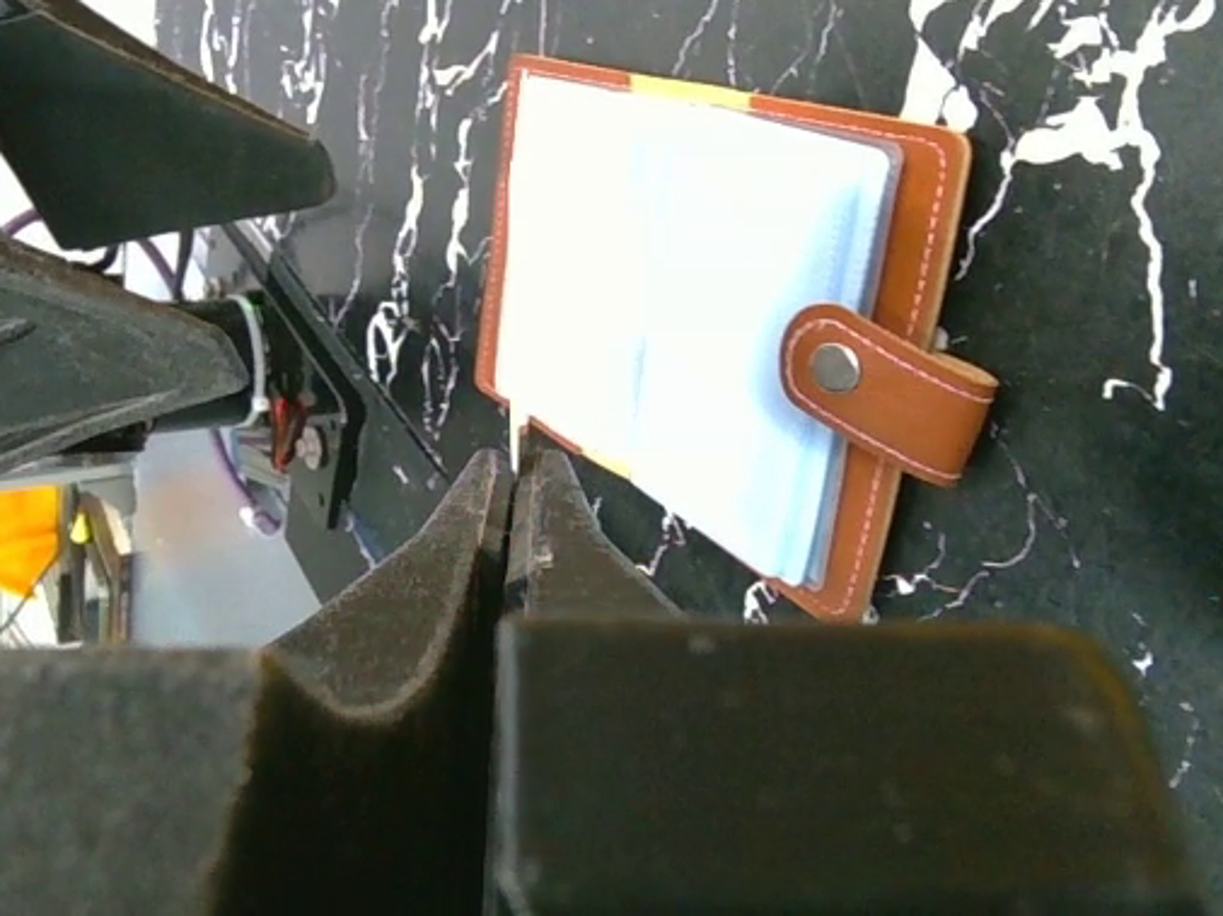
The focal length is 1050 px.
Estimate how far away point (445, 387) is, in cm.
37.3
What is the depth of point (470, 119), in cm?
34.5
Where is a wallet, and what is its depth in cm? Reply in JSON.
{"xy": [721, 221], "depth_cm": 23.5}
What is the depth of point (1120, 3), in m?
0.171
